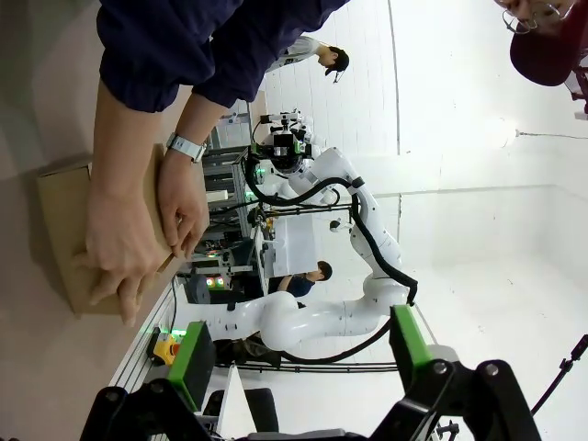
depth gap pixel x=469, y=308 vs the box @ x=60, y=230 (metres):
3.29
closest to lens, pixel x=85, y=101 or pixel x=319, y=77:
pixel x=85, y=101
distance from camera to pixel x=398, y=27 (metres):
3.36
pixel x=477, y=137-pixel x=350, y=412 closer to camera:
pixel x=350, y=412
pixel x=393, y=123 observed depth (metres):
3.82
